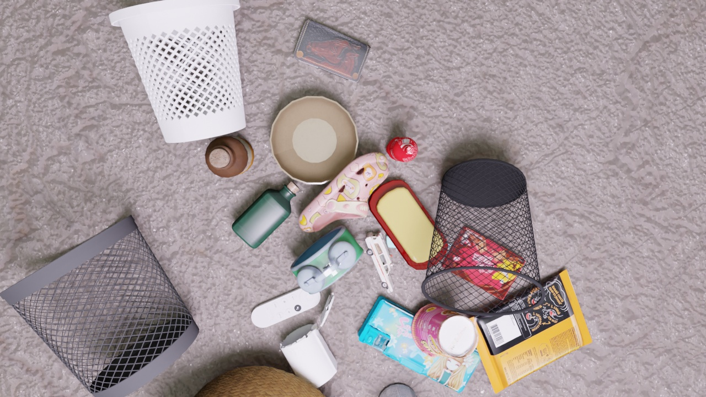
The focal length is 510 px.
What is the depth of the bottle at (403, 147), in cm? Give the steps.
Endpoints: (385, 149), (418, 149)
Actual size ~ 5.5 cm
Size in the image = 418 - 385 = 33 px
Distance from the camera = focal length * actual size / size in the image = 510 * 5.5 / 33 = 85.0 cm
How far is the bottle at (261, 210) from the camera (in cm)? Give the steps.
Endpoints: (240, 238), (295, 183)
Actual size ~ 13.8 cm
Size in the image = sqrt((295 - 240)**2 + (238 - 183)**2) = 78 px
Distance from the camera = focal length * actual size / size in the image = 510 * 13.8 / 78 = 90.2 cm
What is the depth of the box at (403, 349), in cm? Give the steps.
Endpoints: (366, 317), (471, 376)
Actual size ~ 22.7 cm
Size in the image = sqrt((471 - 366)**2 + (376 - 317)**2) = 120 px
Distance from the camera = focal length * actual size / size in the image = 510 * 22.7 / 120 = 96.5 cm
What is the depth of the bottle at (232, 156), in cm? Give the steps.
Endpoints: (205, 156), (254, 156)
Actual size ~ 8.1 cm
Size in the image = 254 - 205 = 49 px
Distance from the camera = focal length * actual size / size in the image = 510 * 8.1 / 49 = 84.3 cm
